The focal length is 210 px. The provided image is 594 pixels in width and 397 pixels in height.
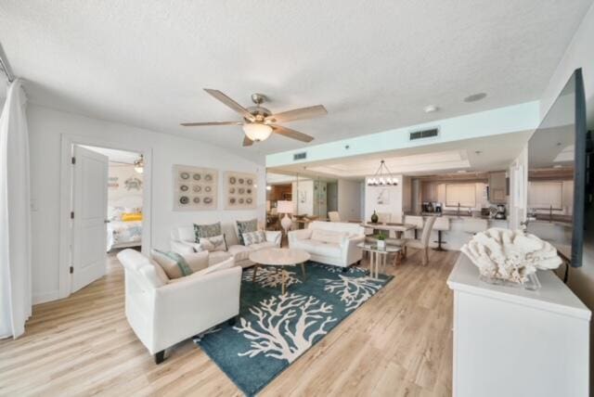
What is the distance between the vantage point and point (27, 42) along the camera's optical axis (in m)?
1.63

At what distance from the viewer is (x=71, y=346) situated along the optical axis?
1.95 metres

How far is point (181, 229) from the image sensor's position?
12.9ft

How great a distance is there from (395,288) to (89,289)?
4613 millimetres

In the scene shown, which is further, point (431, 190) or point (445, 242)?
point (431, 190)

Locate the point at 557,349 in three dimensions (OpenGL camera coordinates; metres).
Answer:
(1.07, -0.62, -0.88)

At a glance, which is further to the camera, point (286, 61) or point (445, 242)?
point (445, 242)

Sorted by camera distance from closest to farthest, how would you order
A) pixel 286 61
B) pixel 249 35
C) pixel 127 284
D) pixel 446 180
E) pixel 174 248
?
pixel 249 35, pixel 286 61, pixel 127 284, pixel 174 248, pixel 446 180

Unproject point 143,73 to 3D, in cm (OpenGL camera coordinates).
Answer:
(-146, 119, -203)

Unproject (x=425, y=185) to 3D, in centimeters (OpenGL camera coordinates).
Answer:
(443, 43, -734)

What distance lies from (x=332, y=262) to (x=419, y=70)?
3281 mm

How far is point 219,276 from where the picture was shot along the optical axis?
6.76 feet

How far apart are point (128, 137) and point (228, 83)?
100 inches

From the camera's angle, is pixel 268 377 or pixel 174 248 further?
pixel 174 248

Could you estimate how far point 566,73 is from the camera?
159 cm

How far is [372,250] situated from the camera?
368cm

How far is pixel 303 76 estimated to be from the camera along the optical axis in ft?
6.65

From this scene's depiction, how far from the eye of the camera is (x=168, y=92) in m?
2.37

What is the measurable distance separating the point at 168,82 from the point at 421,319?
3755 mm

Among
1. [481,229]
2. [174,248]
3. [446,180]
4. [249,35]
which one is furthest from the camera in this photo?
[446,180]

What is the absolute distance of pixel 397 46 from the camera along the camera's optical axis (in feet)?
5.33

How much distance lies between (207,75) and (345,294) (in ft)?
10.2

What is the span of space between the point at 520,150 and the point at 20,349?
6673 millimetres
